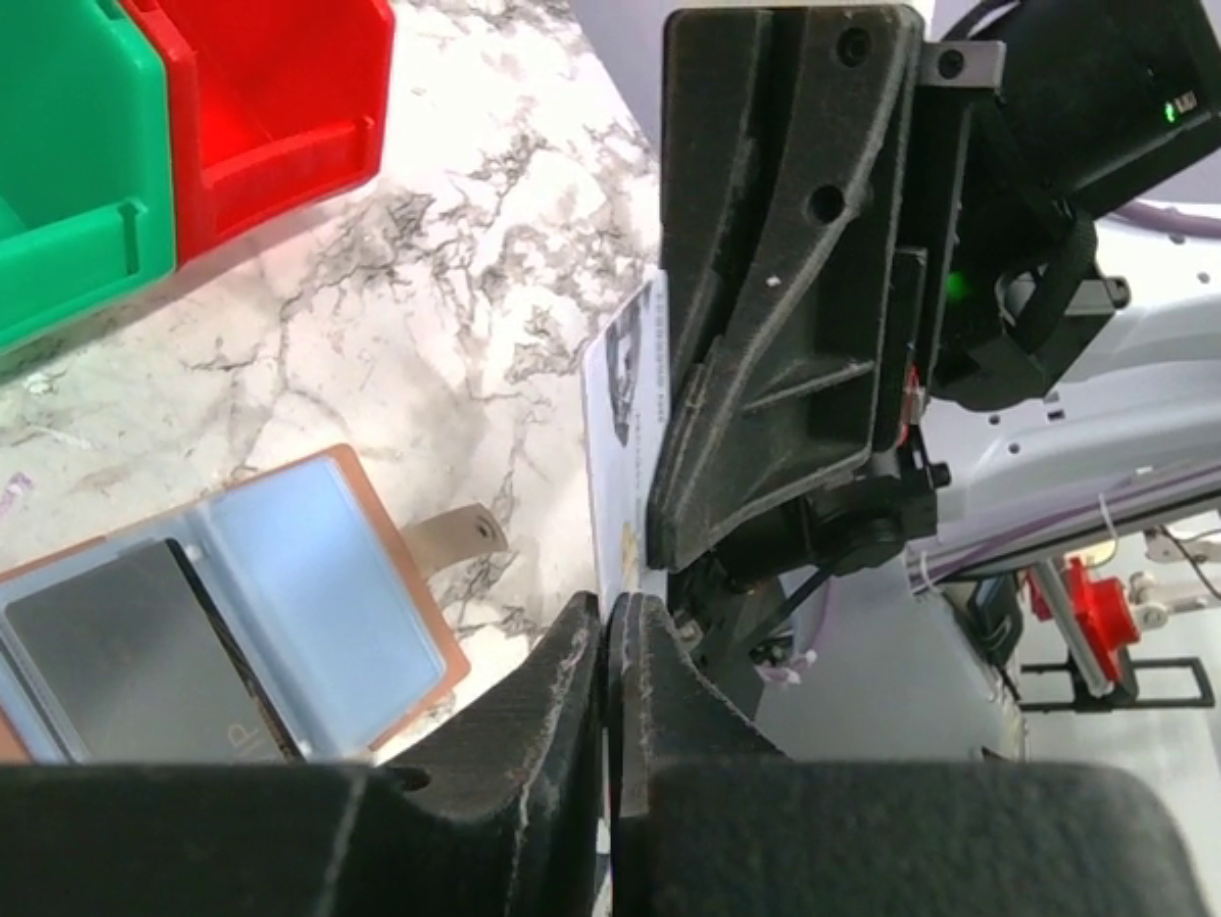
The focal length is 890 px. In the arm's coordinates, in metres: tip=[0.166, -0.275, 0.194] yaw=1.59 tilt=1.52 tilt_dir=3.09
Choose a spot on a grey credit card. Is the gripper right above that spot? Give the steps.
Grey credit card: at (137, 674)
Where the gripper would land: (111, 805)
Gap right in the image ≈ -0.008 m (measured parallel to the ground, though from here the point appears right of the landing spot)
Gap up in the image ≈ 0.032 m
Image right, in the arm's axes = (cos(yaw), sin(yaw)) = (cos(1.59), sin(1.59)) = (-0.019, 1.000)
Image up, in the arm's axes = (-sin(yaw), cos(yaw)) = (-1.000, -0.019)
Move = gap right * image right + gap up * image up = -0.008 * (-0.019, 1.000) + 0.032 * (-1.000, -0.019) = (-0.032, -0.009) m
New position = tip + move = (0.166, -0.275) + (-0.032, -0.009) = (0.134, -0.284) m
Length of the move = sqrt((-0.032)^2 + (-0.009)^2) = 0.033 m
Lined up (within 0.02 m)? 0.033 >= 0.02, so no
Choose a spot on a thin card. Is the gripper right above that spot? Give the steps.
Thin card: at (623, 376)
Where the gripper would land: (111, 805)
Gap right in the image ≈ -0.013 m (measured parallel to the ground, though from here the point appears right of the landing spot)
Gap up in the image ≈ 0.036 m
Image right, in the arm's axes = (cos(yaw), sin(yaw)) = (cos(1.59), sin(1.59)) = (-0.019, 1.000)
Image up, in the arm's axes = (-sin(yaw), cos(yaw)) = (-1.000, -0.019)
Move = gap right * image right + gap up * image up = -0.013 * (-0.019, 1.000) + 0.036 * (-1.000, -0.019) = (-0.036, -0.014) m
New position = tip + move = (0.166, -0.275) + (-0.036, -0.014) = (0.130, -0.289) m
Length of the move = sqrt((-0.036)^2 + (-0.014)^2) = 0.039 m
Lined up (within 0.02 m)? 0.039 >= 0.02, so no
